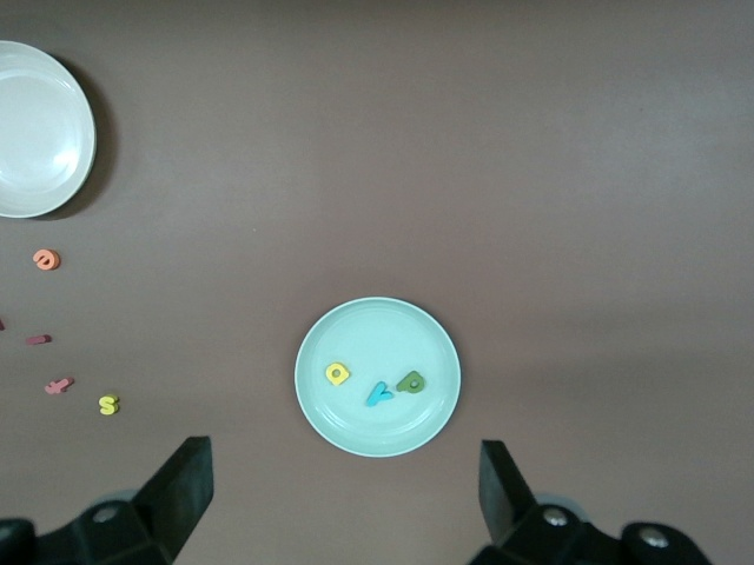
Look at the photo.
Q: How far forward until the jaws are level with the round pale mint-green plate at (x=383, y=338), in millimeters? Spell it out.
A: three hundred eighty-nine millimetres
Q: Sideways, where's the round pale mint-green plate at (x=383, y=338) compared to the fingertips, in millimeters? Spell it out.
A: right nineteen millimetres
